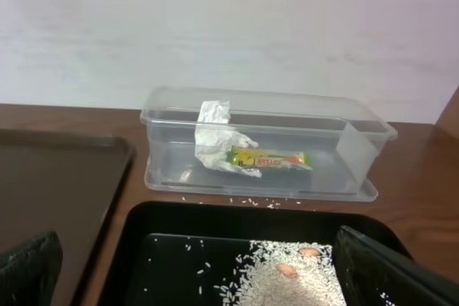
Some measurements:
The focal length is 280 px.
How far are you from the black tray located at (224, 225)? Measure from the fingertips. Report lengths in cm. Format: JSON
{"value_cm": 22.0}

